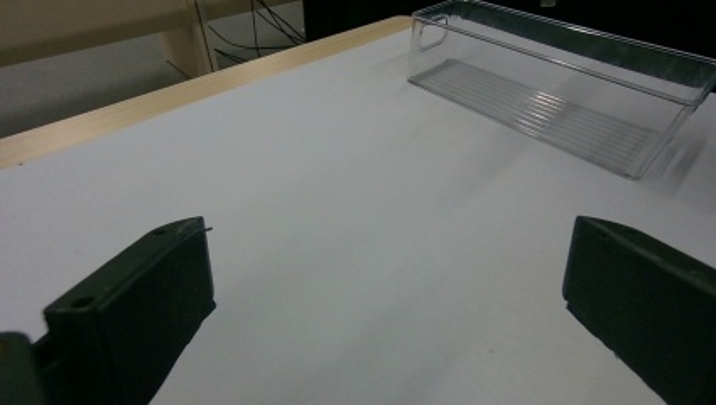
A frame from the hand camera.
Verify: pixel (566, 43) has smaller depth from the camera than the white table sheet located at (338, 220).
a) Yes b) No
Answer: b
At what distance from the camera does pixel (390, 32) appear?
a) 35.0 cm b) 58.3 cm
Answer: b
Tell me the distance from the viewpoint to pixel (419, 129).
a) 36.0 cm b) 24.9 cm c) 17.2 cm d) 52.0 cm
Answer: a
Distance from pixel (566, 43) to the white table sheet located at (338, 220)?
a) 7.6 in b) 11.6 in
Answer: b
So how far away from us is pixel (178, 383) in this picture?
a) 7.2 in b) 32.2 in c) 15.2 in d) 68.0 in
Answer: a
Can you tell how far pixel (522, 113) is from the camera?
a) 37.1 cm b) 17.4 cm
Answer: a
